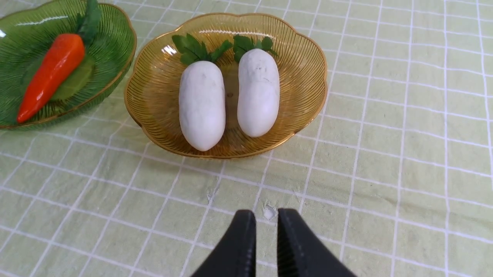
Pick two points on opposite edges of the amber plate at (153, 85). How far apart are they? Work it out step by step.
Real size ≈ 24.4 cm
Edges: (127, 85), (327, 85)
Apparent size = 327 − 127 = 200 px
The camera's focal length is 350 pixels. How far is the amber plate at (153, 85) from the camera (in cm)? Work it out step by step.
Distance = focal length × real size ÷ apparent size = 350 × 24.4 ÷ 200 = 42.7 cm
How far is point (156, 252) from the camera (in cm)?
34.9
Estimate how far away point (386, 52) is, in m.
0.497
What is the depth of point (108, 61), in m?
0.506
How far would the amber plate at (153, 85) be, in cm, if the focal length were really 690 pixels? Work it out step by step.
Distance = focal length × real size ÷ apparent size = 690 × 24.4 ÷ 200 = 84.2 cm
